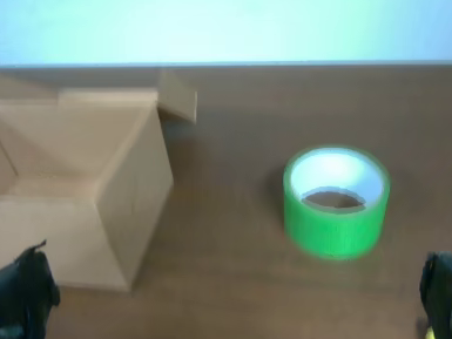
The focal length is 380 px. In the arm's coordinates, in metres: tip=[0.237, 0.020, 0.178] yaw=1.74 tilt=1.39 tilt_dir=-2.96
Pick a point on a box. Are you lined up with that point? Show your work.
Box: pixel (41, 168)
Where the gripper would land if lowered straight down: below the picture
Offset right in the picture: about -0.243 m
Offset up in the picture: about 0.273 m
Picture right, in the arm's axes = (cos(yaw), sin(yaw)) = (cos(1.74), sin(1.74)) = (-0.168, 0.986)
Picture up, in the arm's axes = (-sin(yaw), cos(yaw)) = (-0.986, -0.168)
Move = offset right * picture right + offset up * picture up = -0.243 * (-0.168, 0.986) + 0.273 * (-0.986, -0.168) = (-0.228, -0.285) m
Goal = tip + move = (0.237, 0.020) + (-0.228, -0.285) = (0.009, -0.265) m
Length of the move = sqrt((-0.228)^2 + (-0.285)^2) = 0.365 m
Lined up (within 0.02 m)? 0.365 >= 0.02, so no
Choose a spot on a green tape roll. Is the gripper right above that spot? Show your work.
Green tape roll: pixel (336, 232)
Where the gripper would land if lowered straight down: below the picture
Offset right in the picture: about 0.064 m
Offset up in the picture: about 0.145 m
Picture right, in the arm's axes = (cos(yaw), sin(yaw)) = (cos(1.74), sin(1.74)) = (-0.168, 0.986)
Picture up, in the arm's axes = (-sin(yaw), cos(yaw)) = (-0.986, -0.168)
Move = offset right * picture right + offset up * picture up = 0.064 * (-0.168, 0.986) + 0.145 * (-0.986, -0.168) = (-0.154, 0.039) m
Goal = tip + move = (0.237, 0.020) + (-0.154, 0.039) = (0.083, 0.059) m
Length of the move = sqrt((-0.154)^2 + 0.039^2) = 0.159 m
Lined up (within 0.02 m)? 0.159 >= 0.02, so no
